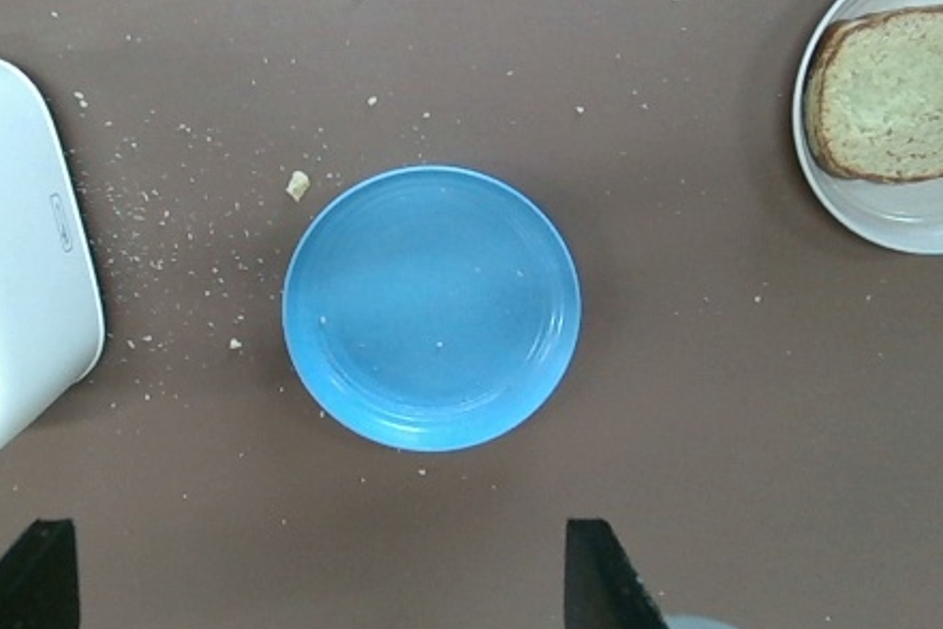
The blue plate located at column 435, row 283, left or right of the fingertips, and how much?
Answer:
49 millimetres right
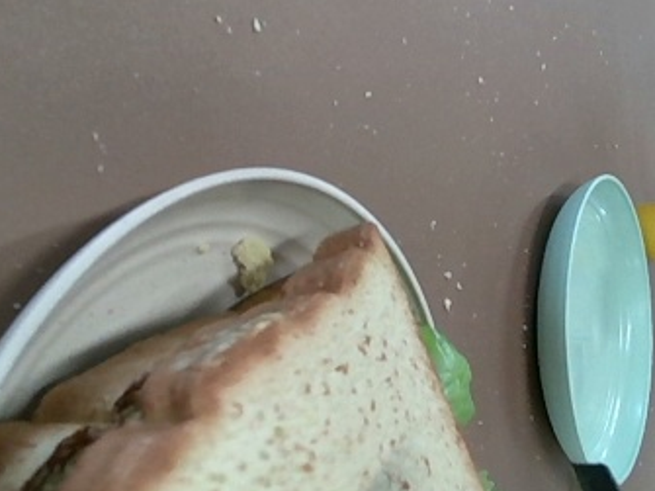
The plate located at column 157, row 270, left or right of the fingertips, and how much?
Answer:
51 millimetres left
